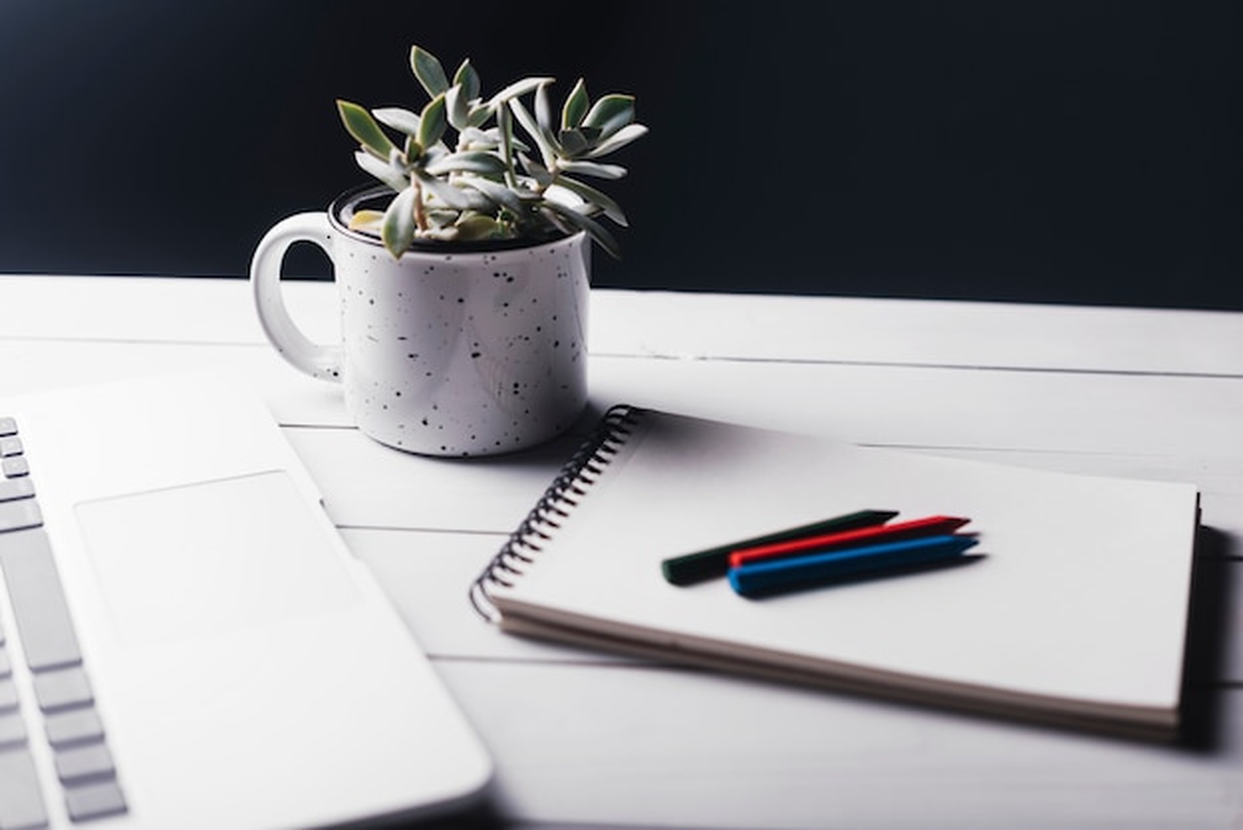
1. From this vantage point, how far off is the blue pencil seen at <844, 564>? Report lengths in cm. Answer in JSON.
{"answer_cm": 61.9}
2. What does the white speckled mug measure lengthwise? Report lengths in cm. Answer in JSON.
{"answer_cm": 11.6}
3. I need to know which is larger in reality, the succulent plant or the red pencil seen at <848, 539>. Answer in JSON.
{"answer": "succulent plant"}
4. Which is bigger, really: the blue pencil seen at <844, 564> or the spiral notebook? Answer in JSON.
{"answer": "spiral notebook"}
